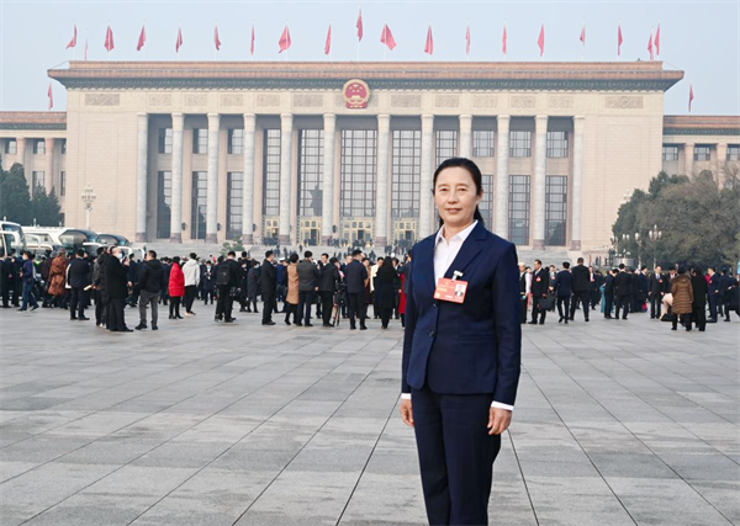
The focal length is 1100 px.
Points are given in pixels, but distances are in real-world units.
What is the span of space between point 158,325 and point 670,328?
41.9 ft

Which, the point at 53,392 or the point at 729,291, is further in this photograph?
the point at 729,291

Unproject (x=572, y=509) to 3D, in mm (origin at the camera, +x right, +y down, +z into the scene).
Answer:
(1212, 1474, 6598)

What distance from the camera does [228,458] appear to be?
8.02 meters

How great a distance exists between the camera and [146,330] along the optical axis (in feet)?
73.8

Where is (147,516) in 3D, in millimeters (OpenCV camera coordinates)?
(-1248, 1425, 6191)

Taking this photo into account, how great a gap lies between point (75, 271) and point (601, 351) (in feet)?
42.1

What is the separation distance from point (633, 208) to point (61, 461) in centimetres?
6610

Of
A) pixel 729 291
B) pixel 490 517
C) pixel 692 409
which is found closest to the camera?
pixel 490 517

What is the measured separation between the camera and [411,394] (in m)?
4.80

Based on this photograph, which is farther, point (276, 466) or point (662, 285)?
point (662, 285)

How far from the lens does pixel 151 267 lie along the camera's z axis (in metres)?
22.4

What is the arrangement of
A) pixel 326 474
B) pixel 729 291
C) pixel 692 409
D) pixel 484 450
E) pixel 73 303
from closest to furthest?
pixel 484 450 → pixel 326 474 → pixel 692 409 → pixel 73 303 → pixel 729 291

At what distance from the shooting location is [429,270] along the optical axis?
188 inches

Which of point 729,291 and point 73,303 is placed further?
point 729,291

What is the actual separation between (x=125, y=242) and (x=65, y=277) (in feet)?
135

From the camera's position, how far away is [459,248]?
478cm

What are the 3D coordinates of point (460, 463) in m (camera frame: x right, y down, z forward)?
(0.38, 0.84, 4.61)

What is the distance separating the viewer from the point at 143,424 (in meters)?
9.55

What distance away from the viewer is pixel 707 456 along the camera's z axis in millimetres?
8578

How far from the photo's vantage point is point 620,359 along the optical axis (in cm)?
1772

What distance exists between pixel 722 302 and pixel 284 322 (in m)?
13.9

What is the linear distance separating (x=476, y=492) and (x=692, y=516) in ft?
7.82
